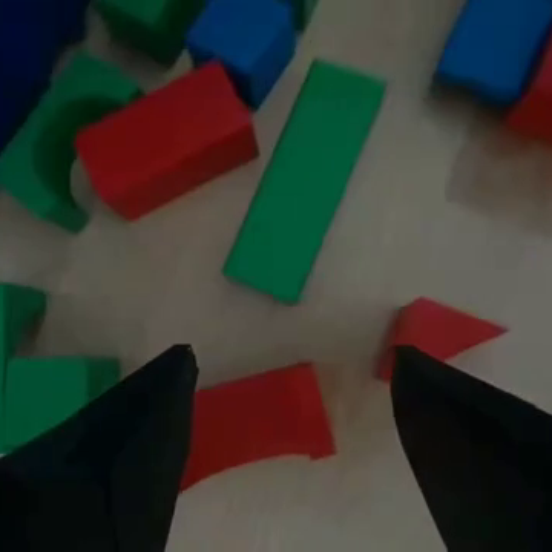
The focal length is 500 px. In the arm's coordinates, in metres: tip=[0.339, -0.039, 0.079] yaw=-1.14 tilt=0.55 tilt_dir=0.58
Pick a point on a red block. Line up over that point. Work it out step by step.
Red block: pixel (256, 422)
Spot straight below the gripper: (299, 371)
Gap right in the image ≈ -0.014 m
Gap up in the image ≈ -0.017 m
Image right, in the arm's axes = (cos(yaw), sin(yaw)) = (cos(-1.14), sin(-1.14)) = (0.418, -0.909)
Image up, in the arm's axes = (-sin(yaw), cos(yaw)) = (0.909, 0.418)
Move = gap right × image right + gap up × image up = -0.014 × (0.418, -0.909) + (-0.017) × (0.909, 0.418) = (-0.021, 0.006) m
New position = tip + move = (0.339, -0.039) + (-0.021, 0.006) = (0.318, -0.033) m
Length of the move = √((-0.021)² + 0.006²) = 0.022 m
Lined up before the move (within 0.02 m)? 0.022 ≥ 0.02, so no
